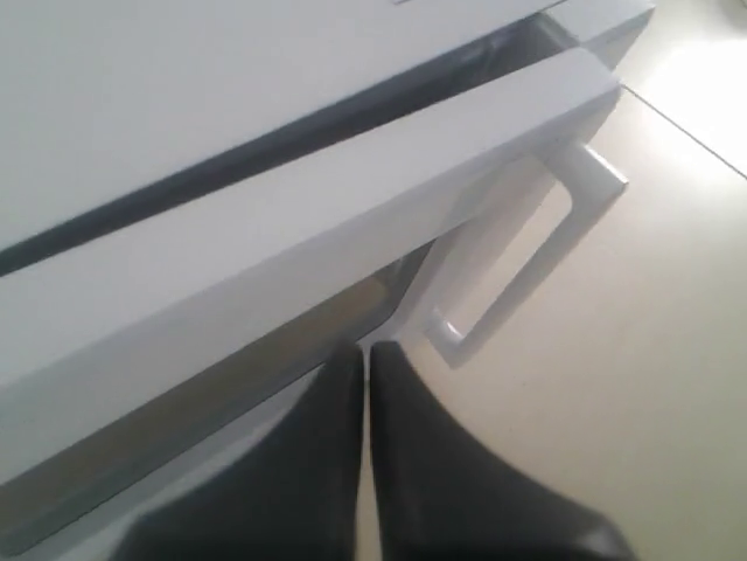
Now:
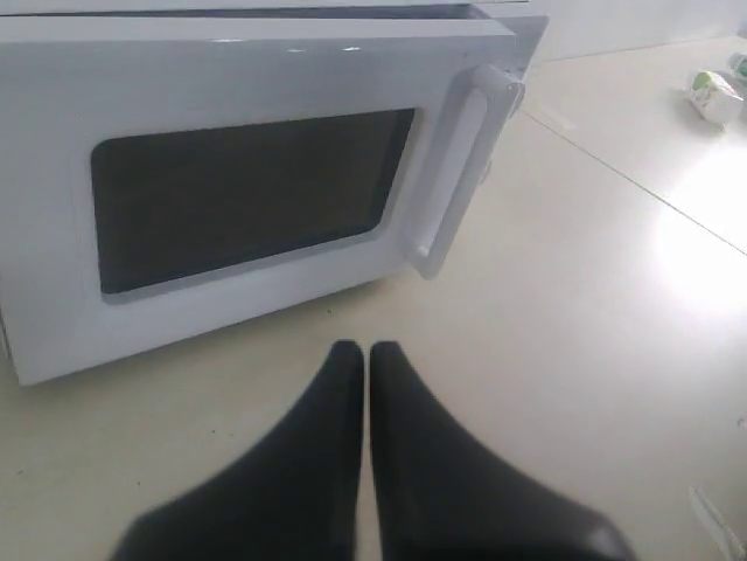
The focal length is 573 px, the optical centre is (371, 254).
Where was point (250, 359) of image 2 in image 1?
hidden
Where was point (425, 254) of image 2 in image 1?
[458, 338]
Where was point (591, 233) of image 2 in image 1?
[640, 218]
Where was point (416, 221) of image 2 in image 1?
[444, 302]
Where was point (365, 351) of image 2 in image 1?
on the gripper
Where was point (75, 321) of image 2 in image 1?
out of view
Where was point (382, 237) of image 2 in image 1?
[398, 323]
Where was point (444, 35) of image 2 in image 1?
[519, 136]
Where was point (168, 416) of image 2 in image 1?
out of view
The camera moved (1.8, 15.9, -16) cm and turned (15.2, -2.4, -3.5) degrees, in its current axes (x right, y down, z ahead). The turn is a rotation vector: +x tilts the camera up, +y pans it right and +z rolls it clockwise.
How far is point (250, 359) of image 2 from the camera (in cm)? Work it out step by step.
Match in image 1: hidden, so can't triangulate
Depth ≈ 45.9 cm
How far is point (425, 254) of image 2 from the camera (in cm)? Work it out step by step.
Match in image 1: (458, 338)
Lens distortion: small
Without the rotation = (458, 338) rotated by (-15.2, 2.4, 3.5) degrees = (480, 511)
Shift in y = 511 - 254 = 257 px
Pixels from centre = 511 - 254 = 257 px
Depth = (focal length * move down - pixels from centre * move ahead) / shift = (573 * 15.9 - 257 * (-16)) / 257 = (9110.7 - (-4112)) / 257 = 13222.7 / 257 = 51.5 cm
